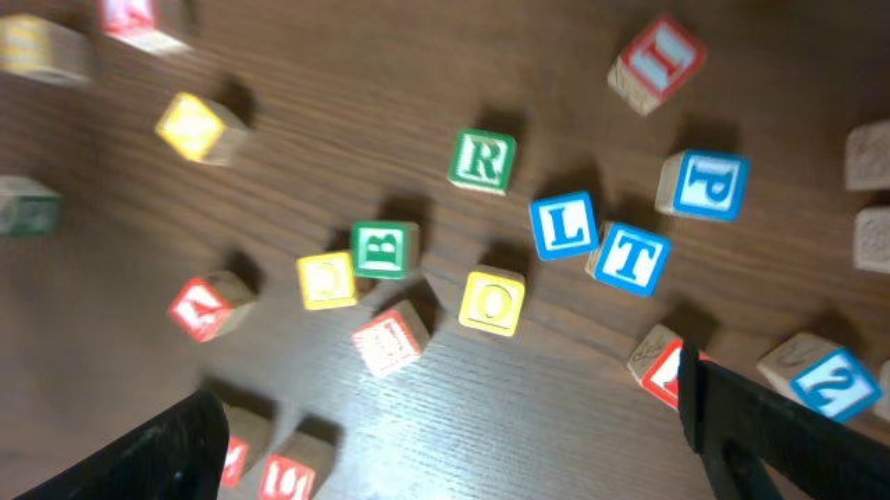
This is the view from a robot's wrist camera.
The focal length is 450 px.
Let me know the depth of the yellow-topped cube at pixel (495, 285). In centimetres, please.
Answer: It's 23.7 cm away.
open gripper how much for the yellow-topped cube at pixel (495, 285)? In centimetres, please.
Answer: It's about 3.0 cm across.
